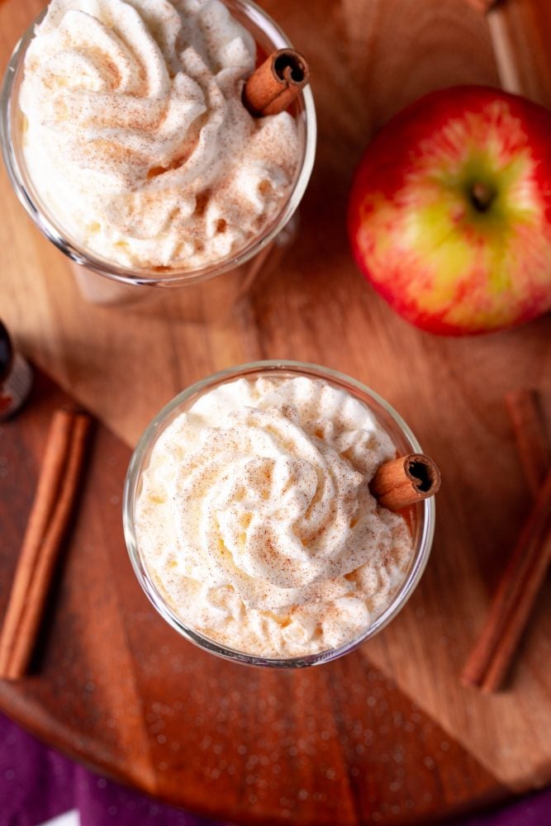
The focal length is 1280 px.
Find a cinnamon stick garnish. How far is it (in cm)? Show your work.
Location: (405, 481)
Edges: (372, 493), (438, 469)
Apparent span = √((438 − 372)² + (493 − 469)²) = 70 px
Actual span ≈ 1.8 cm
Depth = focal length × actual span ÷ apparent span = 1280 × 1.8 ÷ 70 = 32.9 cm
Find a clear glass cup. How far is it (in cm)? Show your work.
Location: (279, 371)
Edges: (128, 472), (433, 532)
Apparent span = √((433 − 128)² + (532 − 472)²) = 311 px
Actual span ≈ 8.8 cm
Depth = focal length × actual span ÷ apparent span = 1280 × 8.8 ÷ 311 = 36.2 cm
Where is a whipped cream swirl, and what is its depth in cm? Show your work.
Location: (272, 516)
Edges: (230, 385), (314, 650)
Apparent span = √((314 − 230)² + (650 − 385)²) = 278 px
Actual span ≈ 7.3 cm
Depth = focal length × actual span ÷ apparent span = 1280 × 7.3 ÷ 278 = 33.6 cm
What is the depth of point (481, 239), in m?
0.38
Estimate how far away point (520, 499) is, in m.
0.41
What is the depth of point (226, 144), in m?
0.35
